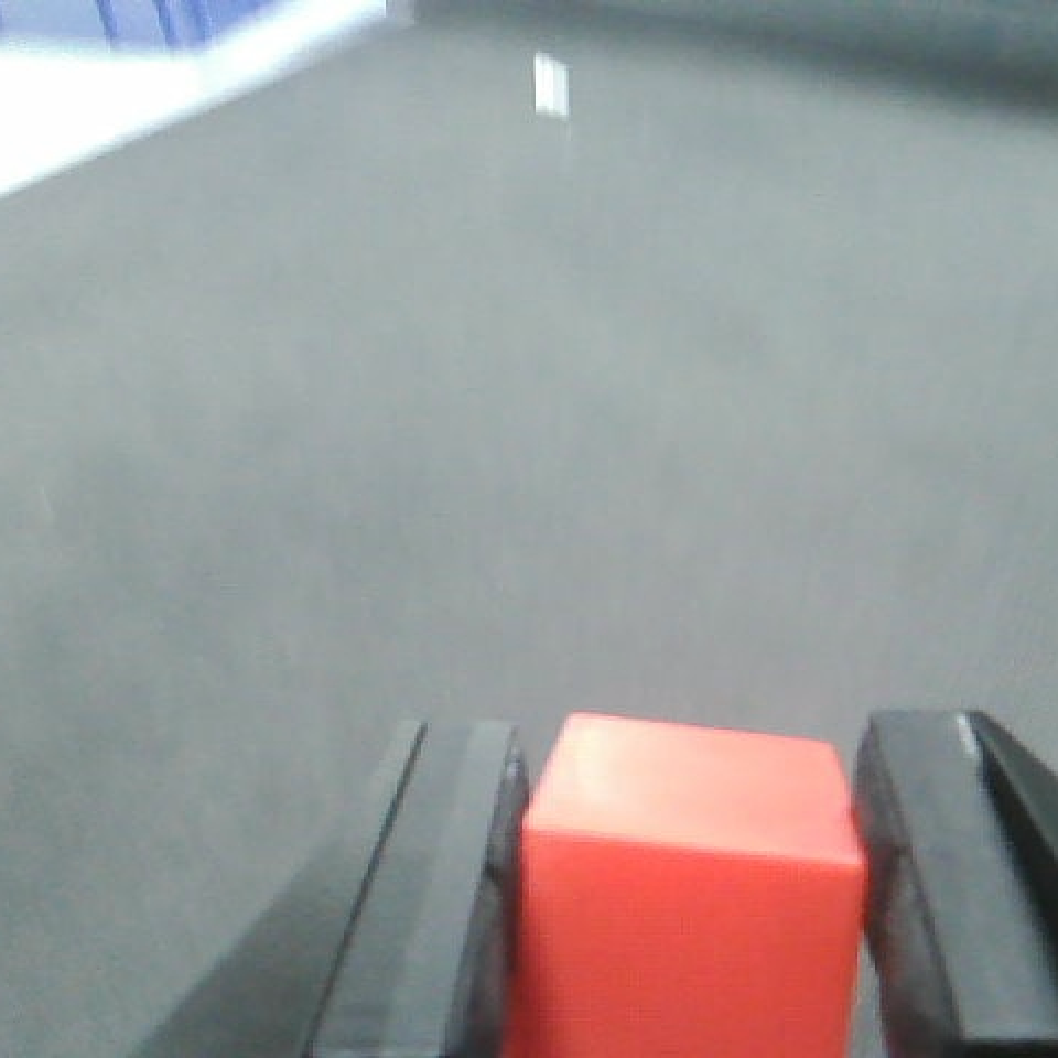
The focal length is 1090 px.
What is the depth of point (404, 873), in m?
0.090
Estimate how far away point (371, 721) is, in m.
0.404
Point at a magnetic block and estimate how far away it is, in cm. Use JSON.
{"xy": [691, 884], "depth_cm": 9.9}
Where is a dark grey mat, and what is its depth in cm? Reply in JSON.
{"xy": [702, 397], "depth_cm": 56.6}
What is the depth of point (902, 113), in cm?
84.9
